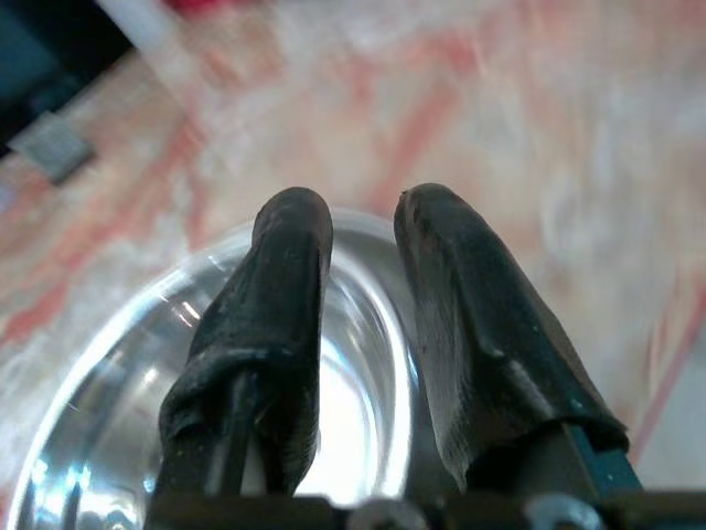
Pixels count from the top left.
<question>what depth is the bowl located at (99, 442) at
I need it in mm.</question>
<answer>About 177 mm.</answer>
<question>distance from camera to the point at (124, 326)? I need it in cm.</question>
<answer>About 18.9 cm.</answer>
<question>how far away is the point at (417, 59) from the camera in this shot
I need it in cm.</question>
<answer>About 33.8 cm.</answer>
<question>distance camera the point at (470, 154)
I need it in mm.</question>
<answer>About 255 mm.</answer>
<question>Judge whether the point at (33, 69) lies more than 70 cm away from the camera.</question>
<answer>Yes.</answer>
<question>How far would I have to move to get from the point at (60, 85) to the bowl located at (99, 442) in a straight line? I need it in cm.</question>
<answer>About 99.3 cm.</answer>
